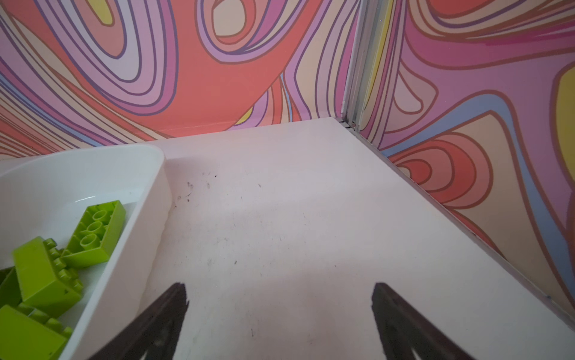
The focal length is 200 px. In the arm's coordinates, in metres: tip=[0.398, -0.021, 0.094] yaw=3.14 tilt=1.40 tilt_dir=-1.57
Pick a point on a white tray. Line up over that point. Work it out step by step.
White tray: at (155, 192)
Spot straight below the gripper: (278, 355)
Gap right in the image ≈ -0.118 m
Gap up in the image ≈ 0.108 m
Image right, in the arm's axes = (cos(yaw), sin(yaw)) = (cos(3.14), sin(3.14)) = (-1.000, 0.002)
Image up, in the arm's axes = (-sin(yaw), cos(yaw)) = (-0.002, -1.000)
Move = gap right * image right + gap up * image up = -0.118 * (-1.000, 0.002) + 0.108 * (-0.002, -1.000) = (0.118, -0.108) m
New position = tip + move = (0.398, -0.021) + (0.118, -0.108) = (0.516, -0.129) m
Distance to move = sqrt(0.118^2 + (-0.108)^2) = 0.160 m
Lined up before the move (within 0.02 m)? 0.160 >= 0.02, so no
